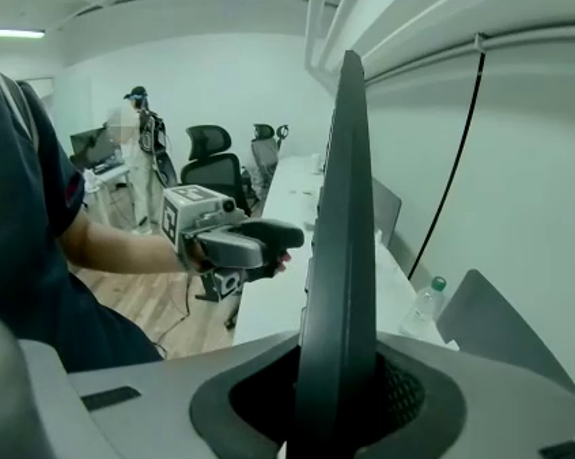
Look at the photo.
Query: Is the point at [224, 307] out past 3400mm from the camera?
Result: No.
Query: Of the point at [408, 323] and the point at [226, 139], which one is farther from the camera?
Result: point at [226, 139]
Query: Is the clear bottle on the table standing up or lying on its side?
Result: The bottle is standing upright.
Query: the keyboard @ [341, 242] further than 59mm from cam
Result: Yes.
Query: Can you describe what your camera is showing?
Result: I see a white-walled office with a long white table, black office chairs, a person in the background, and, up close, a dark keyboard held on edge in front of me while someone's arm reaches in with a gripper device.
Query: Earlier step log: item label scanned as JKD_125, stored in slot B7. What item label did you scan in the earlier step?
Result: The item label I scanned was JKD_125.
